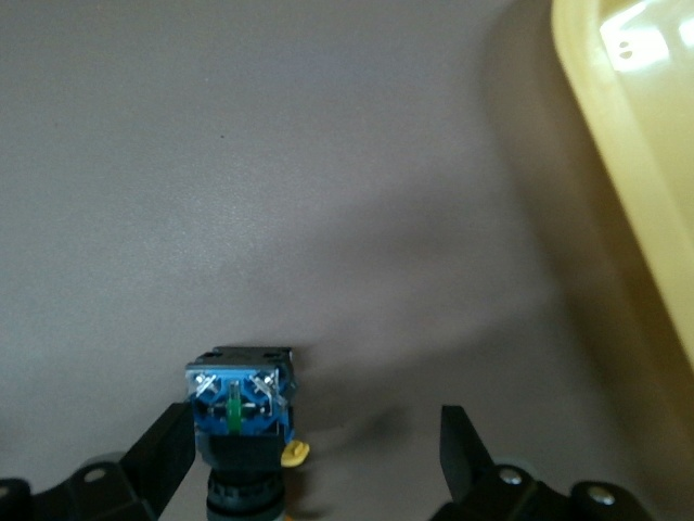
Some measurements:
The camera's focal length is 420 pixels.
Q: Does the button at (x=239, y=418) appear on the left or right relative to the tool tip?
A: Confirmed: left.
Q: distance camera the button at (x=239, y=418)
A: The camera is 14.6 cm from the button at (x=239, y=418).
